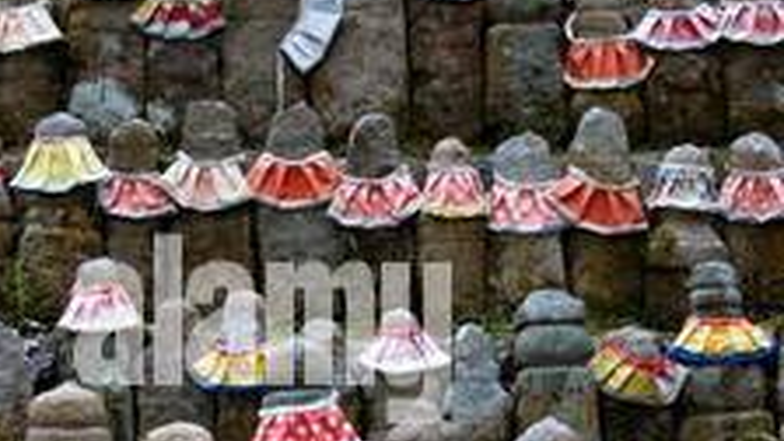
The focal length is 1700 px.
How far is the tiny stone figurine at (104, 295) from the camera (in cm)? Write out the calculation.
Endpoints: (58, 320), (142, 319)
Physical size: about 30.2 cm
Size in pixels = sqrt((142 - 58)^2 + (320 - 319)^2) = 84 px
Distance from the camera = focal length * physical size / size in pixels = 1700 * 30.2 / 84 = 611.2 cm
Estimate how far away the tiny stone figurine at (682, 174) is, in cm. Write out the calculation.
Endpoints: (646, 197), (717, 197)
Physical size: about 27.5 cm
Size in pixels = 717 - 646 = 71 px
Distance from the camera = focal length * physical size / size in pixels = 1700 * 27.5 / 71 = 658.5 cm
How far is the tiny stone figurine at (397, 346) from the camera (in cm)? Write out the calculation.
Endpoints: (357, 358), (450, 358)
Physical size: about 30.9 cm
Size in pixels = 450 - 357 = 93 px
Distance from the camera = focal length * physical size / size in pixels = 1700 * 30.9 / 93 = 564.8 cm
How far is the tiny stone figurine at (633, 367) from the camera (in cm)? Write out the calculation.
Endpoints: (593, 369), (686, 369)
Physical size: about 32.2 cm
Size in pixels = 686 - 593 = 93 px
Distance from the camera = focal length * physical size / size in pixels = 1700 * 32.2 / 93 = 588.6 cm
